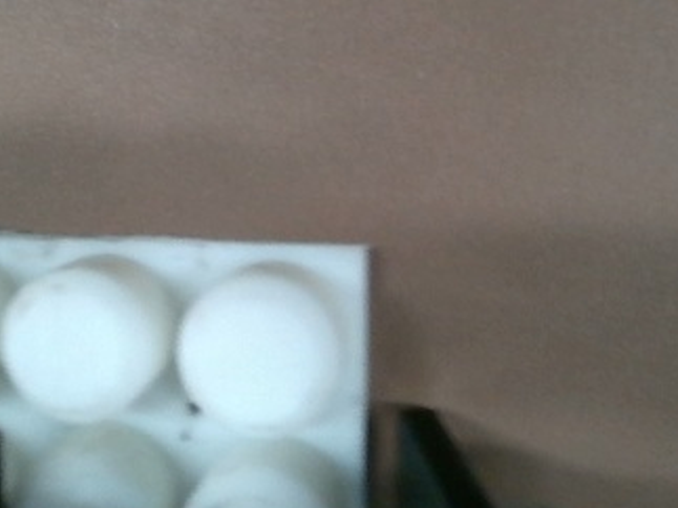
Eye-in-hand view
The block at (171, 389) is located 2.0 cm from the end effector's fingertips.
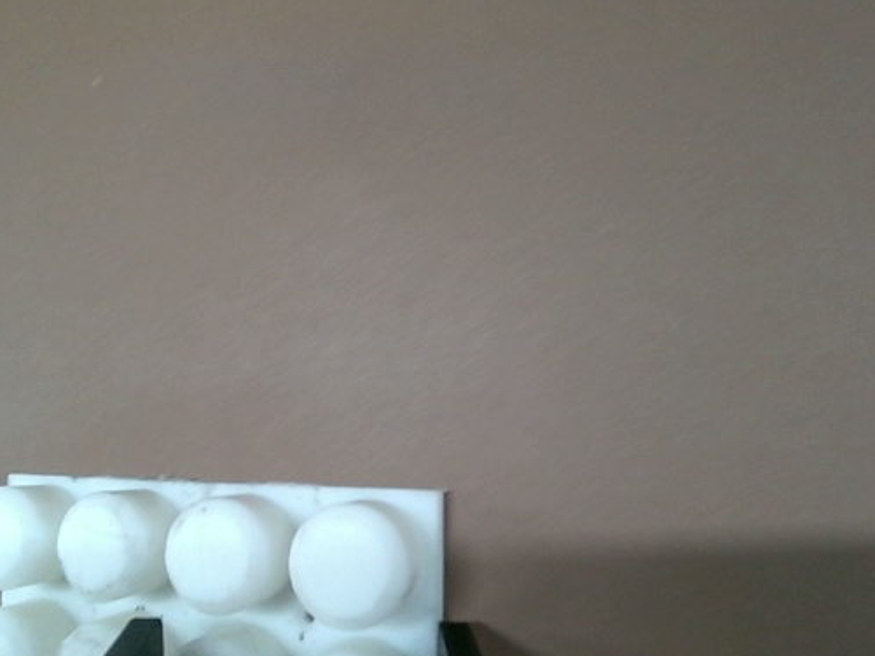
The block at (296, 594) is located 2.5 cm from the end effector's fingertips.
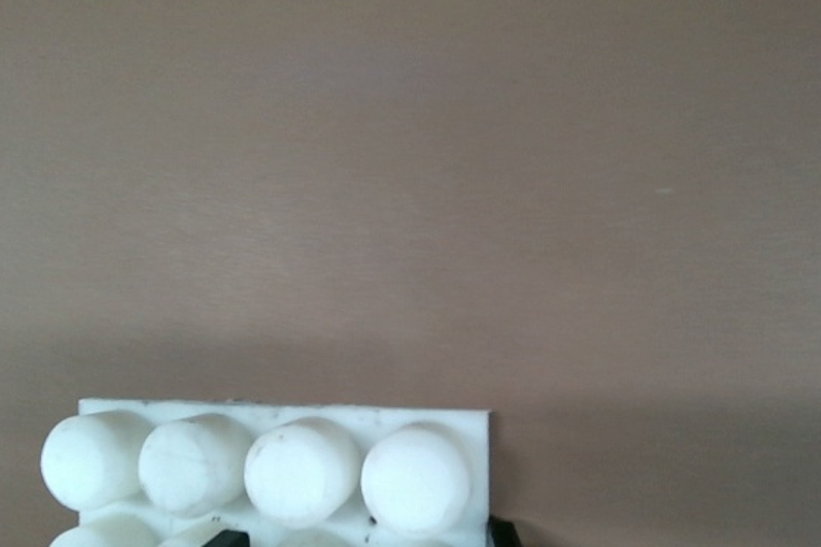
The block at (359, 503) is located 1.9 cm from the end effector's fingertips.
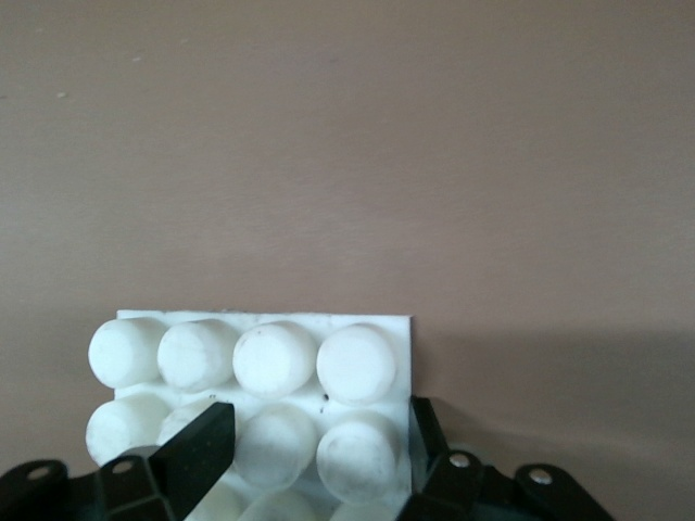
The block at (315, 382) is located 2.0 cm from the end effector's fingertips.
